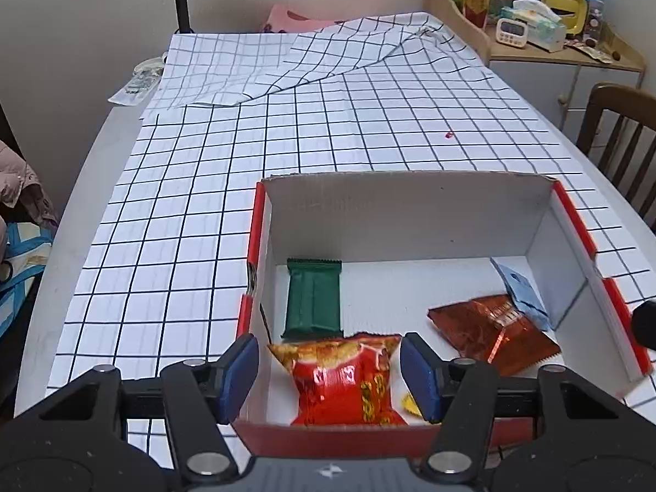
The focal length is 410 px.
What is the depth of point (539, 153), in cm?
56.8
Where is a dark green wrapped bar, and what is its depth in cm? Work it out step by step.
Position in the image: (313, 298)
Endpoints: (287, 300), (340, 300)
Size in the image = 340 - 287 = 53 px
Physical size ~ 5.0 cm
Depth = focal length * physical size / size in the image = 410 * 5.0 / 53 = 38.7 cm
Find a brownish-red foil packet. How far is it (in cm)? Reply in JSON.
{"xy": [490, 328], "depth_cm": 30.5}
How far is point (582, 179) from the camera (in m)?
0.524
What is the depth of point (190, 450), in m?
0.062
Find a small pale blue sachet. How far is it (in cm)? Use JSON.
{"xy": [524, 292], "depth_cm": 33.8}
